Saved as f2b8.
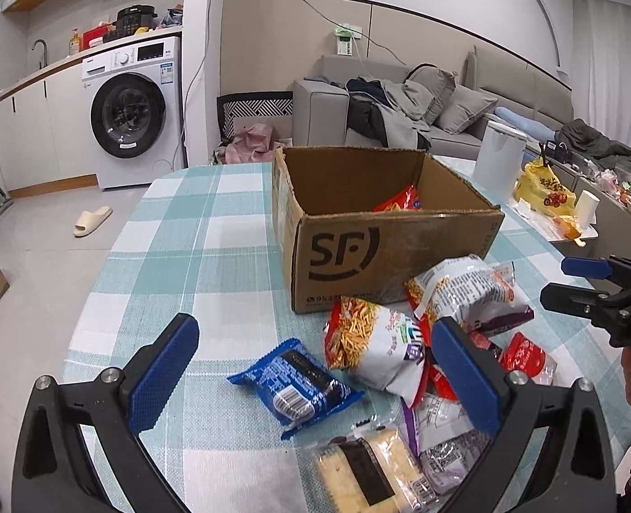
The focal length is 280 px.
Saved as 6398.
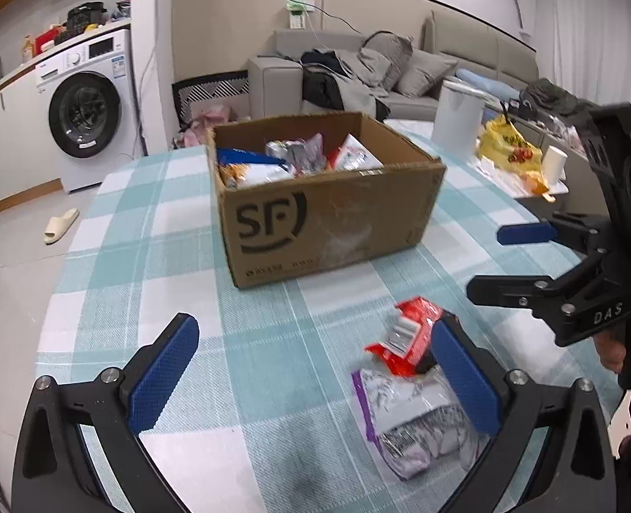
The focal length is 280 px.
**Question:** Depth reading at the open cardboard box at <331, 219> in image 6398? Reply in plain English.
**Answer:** The open cardboard box at <331, 219> in image 6398 sits 22.1 centimetres from the camera.

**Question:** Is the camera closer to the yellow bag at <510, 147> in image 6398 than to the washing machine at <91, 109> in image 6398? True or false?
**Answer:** True

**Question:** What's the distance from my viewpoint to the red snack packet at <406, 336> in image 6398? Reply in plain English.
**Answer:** From where the picture was taken, the red snack packet at <406, 336> in image 6398 is about 19.5 centimetres away.

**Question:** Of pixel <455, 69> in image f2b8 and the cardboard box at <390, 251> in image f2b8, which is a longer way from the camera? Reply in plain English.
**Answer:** Out of pixel <455, 69> in image f2b8 and the cardboard box at <390, 251> in image f2b8, the one further from the camera is pixel <455, 69> in image f2b8.

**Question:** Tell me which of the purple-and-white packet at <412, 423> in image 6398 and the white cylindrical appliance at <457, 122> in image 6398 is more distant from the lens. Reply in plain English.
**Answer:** Measured from the camera, the farther of the purple-and-white packet at <412, 423> in image 6398 and the white cylindrical appliance at <457, 122> in image 6398 is the white cylindrical appliance.

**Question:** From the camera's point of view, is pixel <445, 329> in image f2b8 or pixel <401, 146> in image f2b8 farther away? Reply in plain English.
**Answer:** Of pixel <401, 146> in image f2b8 and pixel <445, 329> in image f2b8, the one farther from the camera is pixel <401, 146> in image f2b8.

